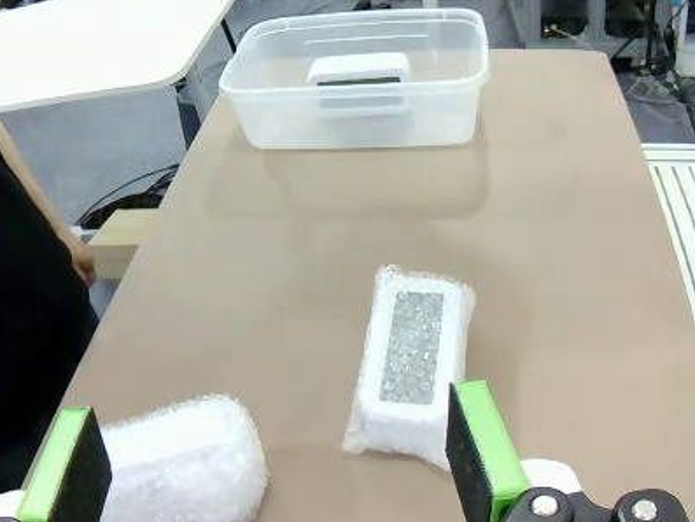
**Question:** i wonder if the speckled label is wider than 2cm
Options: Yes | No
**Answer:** Yes

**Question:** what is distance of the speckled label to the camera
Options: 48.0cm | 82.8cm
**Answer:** 48.0cm

